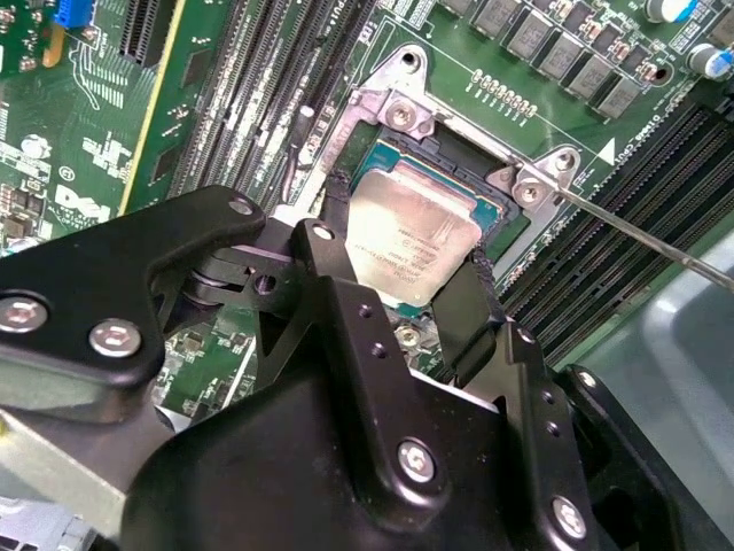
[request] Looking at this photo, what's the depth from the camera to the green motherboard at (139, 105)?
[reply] 14 cm.
